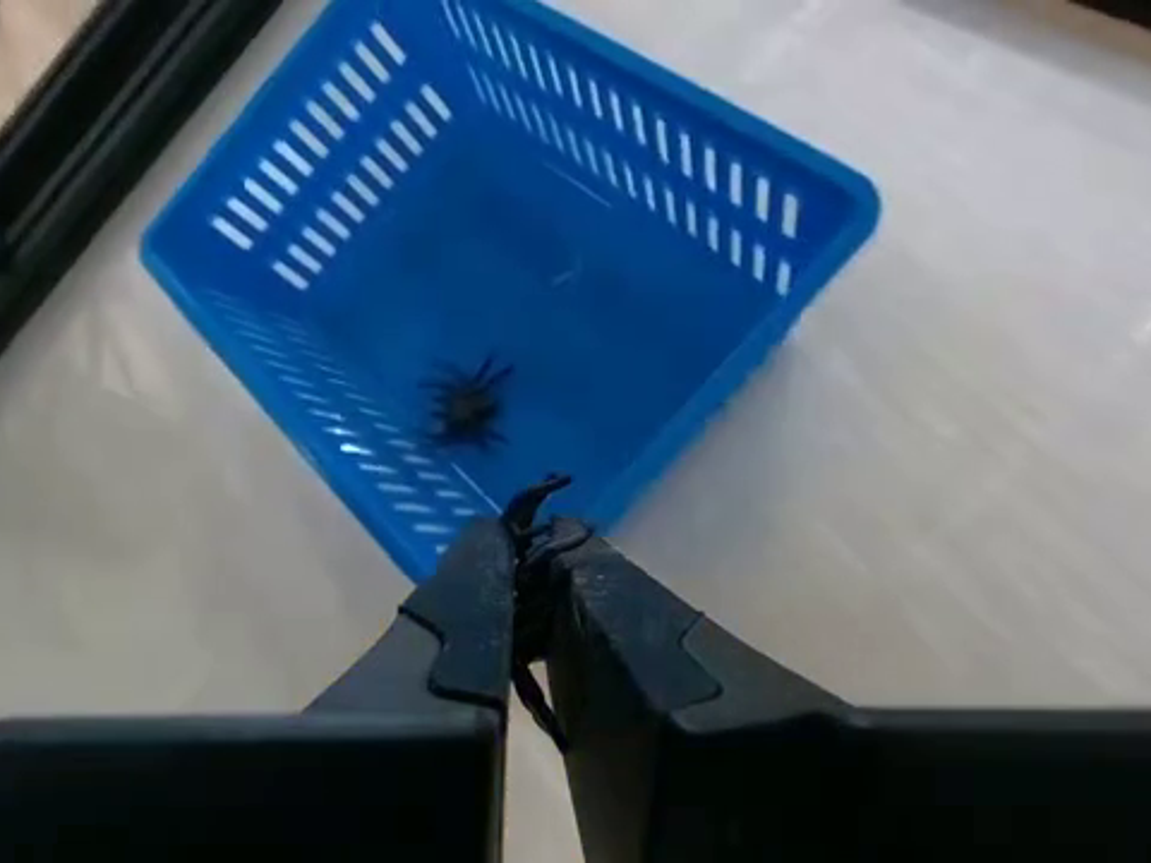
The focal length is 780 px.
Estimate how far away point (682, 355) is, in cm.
20.1
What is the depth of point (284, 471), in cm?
25.0
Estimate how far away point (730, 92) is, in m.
0.221
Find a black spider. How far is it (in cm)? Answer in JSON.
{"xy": [466, 411], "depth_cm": 22.3}
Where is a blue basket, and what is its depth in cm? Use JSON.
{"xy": [478, 192], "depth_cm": 24.2}
